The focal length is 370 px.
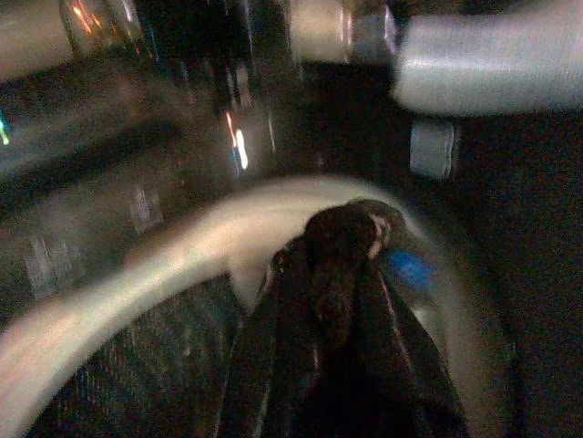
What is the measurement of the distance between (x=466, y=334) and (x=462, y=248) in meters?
0.056

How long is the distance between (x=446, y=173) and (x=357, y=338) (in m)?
0.203

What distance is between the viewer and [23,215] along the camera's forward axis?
0.271m

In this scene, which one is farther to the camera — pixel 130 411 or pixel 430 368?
pixel 130 411

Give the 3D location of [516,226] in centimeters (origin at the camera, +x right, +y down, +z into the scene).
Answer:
(12.4, 0.5, 20.7)

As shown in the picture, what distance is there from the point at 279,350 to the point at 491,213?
0.660 ft

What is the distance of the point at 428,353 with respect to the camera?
0.065 m

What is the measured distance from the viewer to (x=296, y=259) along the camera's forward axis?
0.082 m

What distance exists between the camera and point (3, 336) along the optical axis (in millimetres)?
304

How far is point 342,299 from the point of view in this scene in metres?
0.072

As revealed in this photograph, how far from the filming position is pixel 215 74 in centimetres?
29.1

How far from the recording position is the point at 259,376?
61 millimetres

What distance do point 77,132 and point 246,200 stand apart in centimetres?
15.8

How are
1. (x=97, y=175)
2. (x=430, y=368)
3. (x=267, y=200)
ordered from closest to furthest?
1. (x=430, y=368)
2. (x=97, y=175)
3. (x=267, y=200)

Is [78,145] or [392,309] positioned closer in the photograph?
[392,309]

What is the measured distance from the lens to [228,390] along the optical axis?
0.061 metres

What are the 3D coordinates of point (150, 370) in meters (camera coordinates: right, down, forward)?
(-0.221, 0.233, 0.567)

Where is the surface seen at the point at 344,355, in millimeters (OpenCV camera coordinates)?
(9, 25, 67)

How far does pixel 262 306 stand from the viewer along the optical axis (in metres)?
0.071

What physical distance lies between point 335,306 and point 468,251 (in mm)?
206

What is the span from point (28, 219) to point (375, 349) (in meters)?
0.299

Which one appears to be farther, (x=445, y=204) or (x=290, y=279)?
(x=445, y=204)

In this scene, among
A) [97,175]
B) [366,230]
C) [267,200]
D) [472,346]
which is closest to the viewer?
[366,230]
